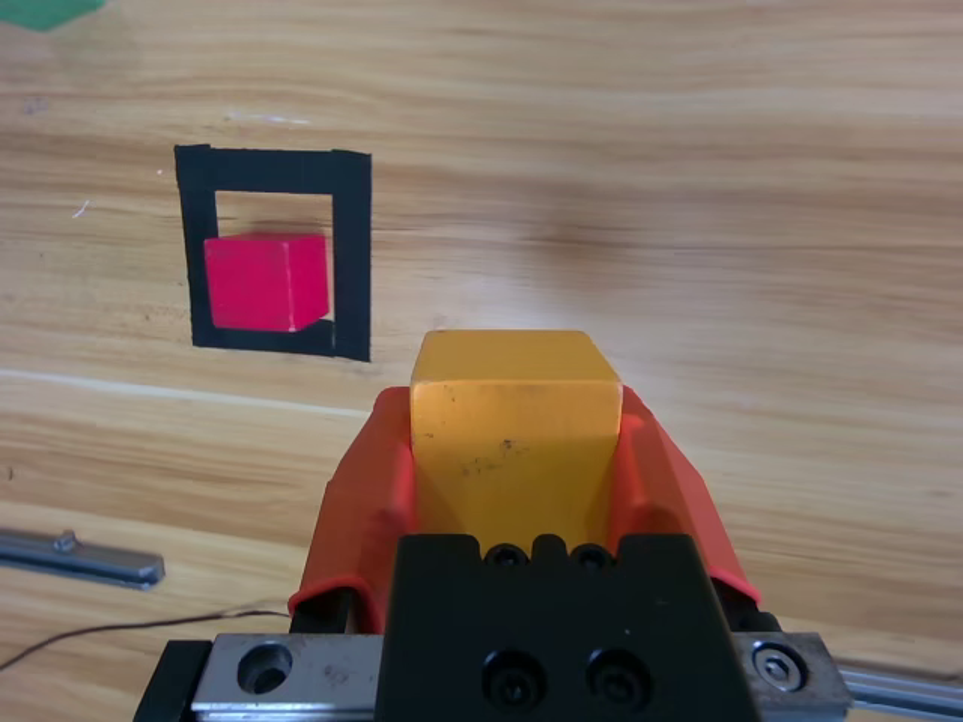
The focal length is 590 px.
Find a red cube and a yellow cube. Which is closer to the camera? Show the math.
Red cube: at (268, 280), depth ~ 26.1 cm
Yellow cube: at (516, 412), depth ~ 11.5 cm
Depths: 11.5 < 26.1
Closer: yellow cube
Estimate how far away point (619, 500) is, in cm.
11.3
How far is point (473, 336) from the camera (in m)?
0.141
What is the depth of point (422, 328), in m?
0.297
